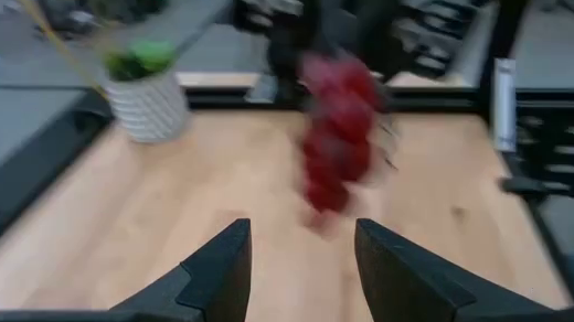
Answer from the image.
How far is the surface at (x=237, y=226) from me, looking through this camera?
The depth is 3.7 inches.
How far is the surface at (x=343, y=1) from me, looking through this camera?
The depth is 10.1 inches.
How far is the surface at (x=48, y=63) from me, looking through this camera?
The depth is 139.0 inches.
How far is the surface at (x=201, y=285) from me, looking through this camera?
The depth is 2.5 inches.
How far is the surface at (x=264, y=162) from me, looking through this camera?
The depth is 23.7 inches.
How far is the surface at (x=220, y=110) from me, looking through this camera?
The depth is 29.5 inches.
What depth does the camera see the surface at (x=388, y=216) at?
The camera is 19.3 inches from the surface at (x=388, y=216).
